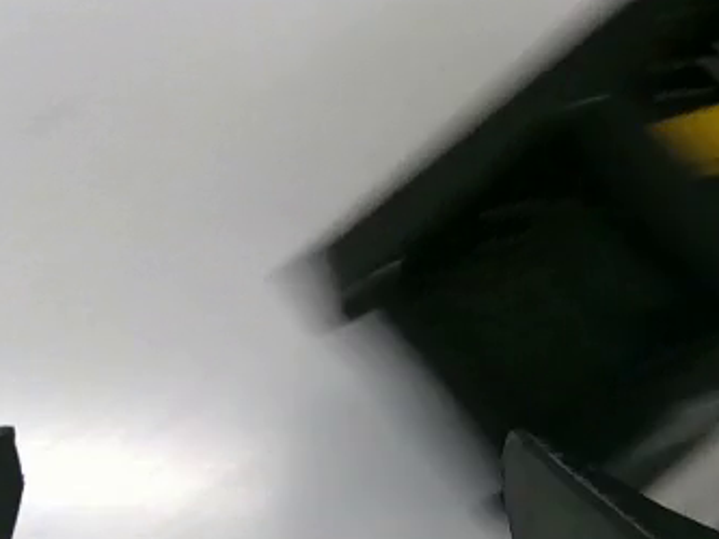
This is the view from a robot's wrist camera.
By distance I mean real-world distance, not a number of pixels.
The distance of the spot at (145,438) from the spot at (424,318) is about 0.16 meters.
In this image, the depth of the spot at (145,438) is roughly 0.35 meters.
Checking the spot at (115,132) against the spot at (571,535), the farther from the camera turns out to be the spot at (115,132).
